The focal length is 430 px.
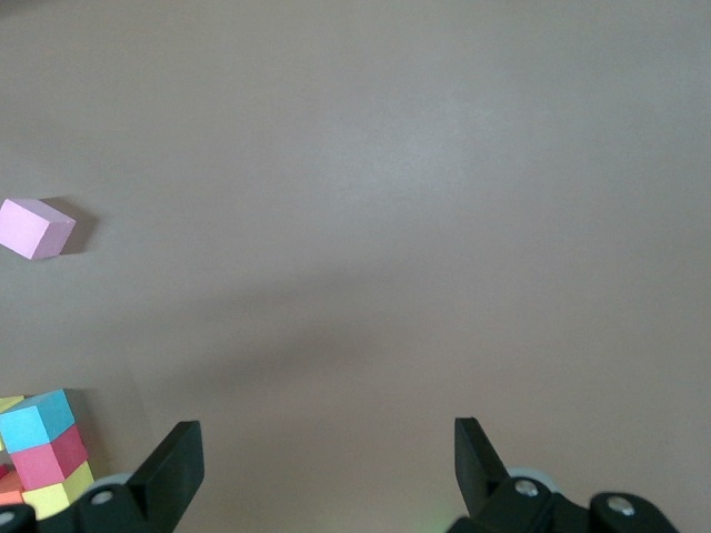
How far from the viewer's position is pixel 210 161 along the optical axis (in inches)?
24.34

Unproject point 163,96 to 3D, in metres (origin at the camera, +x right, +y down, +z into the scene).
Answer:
(-0.276, -0.245, 0.605)

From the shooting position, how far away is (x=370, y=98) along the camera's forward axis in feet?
2.00

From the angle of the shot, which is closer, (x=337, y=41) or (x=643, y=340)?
(x=337, y=41)

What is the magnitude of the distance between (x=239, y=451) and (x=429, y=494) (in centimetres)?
31.3

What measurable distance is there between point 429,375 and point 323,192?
0.32 meters

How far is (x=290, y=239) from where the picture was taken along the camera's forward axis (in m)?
0.64

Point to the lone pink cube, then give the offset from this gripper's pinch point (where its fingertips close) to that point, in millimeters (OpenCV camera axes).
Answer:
(37, 228), offset (-414, -113, 400)

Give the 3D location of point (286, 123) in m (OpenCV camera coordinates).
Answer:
(-0.103, -0.207, 0.613)

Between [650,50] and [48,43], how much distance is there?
84.9cm

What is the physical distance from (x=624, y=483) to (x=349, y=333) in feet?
1.69

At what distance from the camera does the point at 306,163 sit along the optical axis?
0.62 metres

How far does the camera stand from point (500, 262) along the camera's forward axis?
25.38 inches

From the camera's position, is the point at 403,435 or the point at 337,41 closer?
the point at 337,41

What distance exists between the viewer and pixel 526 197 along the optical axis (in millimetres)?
632

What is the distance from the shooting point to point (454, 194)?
63.0cm

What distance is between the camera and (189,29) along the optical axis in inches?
23.40
